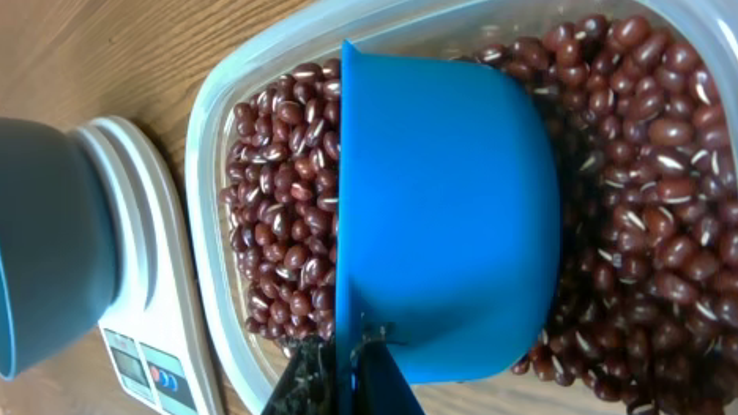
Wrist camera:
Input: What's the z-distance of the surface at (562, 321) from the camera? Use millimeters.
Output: 123
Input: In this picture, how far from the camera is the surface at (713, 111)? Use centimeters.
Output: 9.5
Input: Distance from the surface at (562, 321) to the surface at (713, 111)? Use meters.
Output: 0.056
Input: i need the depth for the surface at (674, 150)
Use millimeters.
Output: 100
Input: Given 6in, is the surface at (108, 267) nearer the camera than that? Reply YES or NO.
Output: NO.
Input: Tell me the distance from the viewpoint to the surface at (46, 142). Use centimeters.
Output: 29.4
